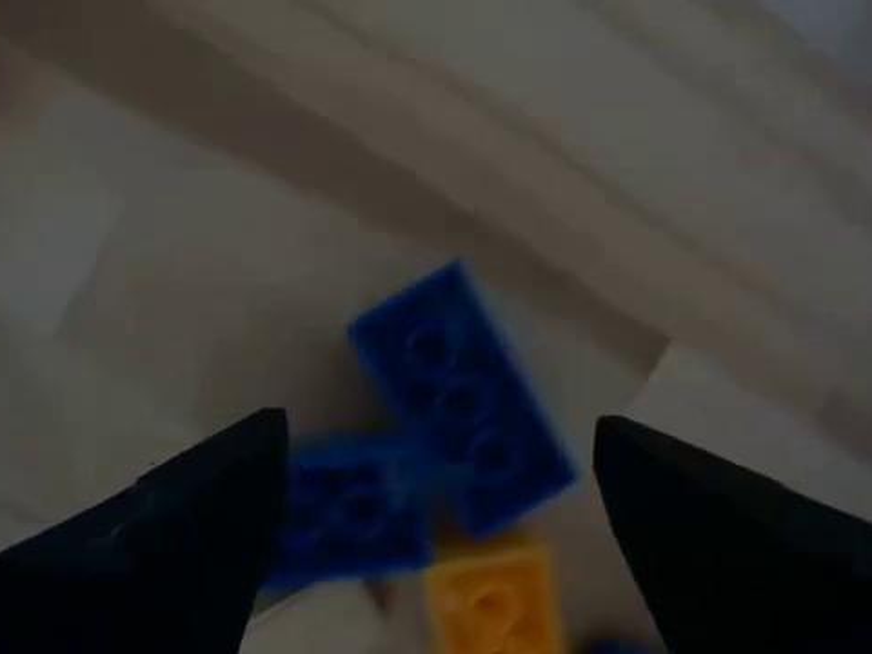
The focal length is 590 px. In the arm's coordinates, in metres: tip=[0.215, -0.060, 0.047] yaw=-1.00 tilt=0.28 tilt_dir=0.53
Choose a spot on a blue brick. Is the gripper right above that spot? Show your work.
Blue brick: pixel (429, 346)
Where the gripper would land: (433, 391)
Offset right in the image ~ 0.000 m
Offset up in the image ~ 0.011 m
Image right, in the arm's axes = (cos(yaw), sin(yaw)) = (cos(-1.00), sin(-1.00)) = (0.540, -0.841)
Image up, in the arm's axes = (-sin(yaw), cos(yaw)) = (0.841, 0.540)
Move = offset right * image right + offset up * image up = 0.000 * (0.540, -0.841) + 0.011 * (0.841, 0.540) = (0.009, 0.006) m
Target = tip + move = (0.215, -0.060) + (0.009, 0.006) = (0.224, -0.054) m
Length of the move = sqrt(0.009**2 + 0.006**2) = 0.011 m
Lined up (within 0.02 m)? 0.011 < 0.02, so yes
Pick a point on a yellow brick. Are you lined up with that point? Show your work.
Yellow brick: pixel (493, 614)
Where the gripper would land: (433, 391)
Offset right in the image ~ 0.018 m
Offset up in the image ~ -0.061 m
Image right, in the arm's axes = (cos(yaw), sin(yaw)) = (cos(-1.00), sin(-1.00)) = (0.540, -0.841)
Image up, in the arm's axes = (-sin(yaw), cos(yaw)) = (0.841, 0.540)
Move = offset right * image right + offset up * image up = 0.018 * (0.540, -0.841) + (-0.061) * (0.841, 0.540) = (-0.042, -0.048) m
Target = tip + move = (0.215, -0.060) + (-0.042, -0.048) = (0.173, -0.108) m
Length of the move = sqrt((-0.042)**2 + (-0.048)**2) = 0.064 m
Lined up (within 0.02 m)? 0.064 >= 0.02, so no
